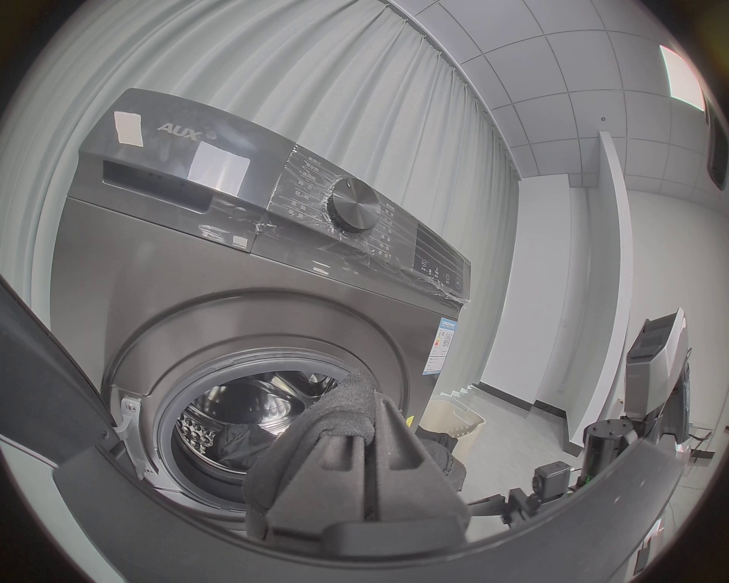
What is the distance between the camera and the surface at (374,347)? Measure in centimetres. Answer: 26.8 cm
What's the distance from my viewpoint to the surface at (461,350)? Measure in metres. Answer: 1.600 m
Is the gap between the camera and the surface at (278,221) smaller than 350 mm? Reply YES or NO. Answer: YES
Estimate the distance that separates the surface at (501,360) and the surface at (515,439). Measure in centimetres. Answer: 109.1 cm
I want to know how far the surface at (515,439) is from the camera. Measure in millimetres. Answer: 1024 mm
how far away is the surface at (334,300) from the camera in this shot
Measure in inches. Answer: 8.4 in
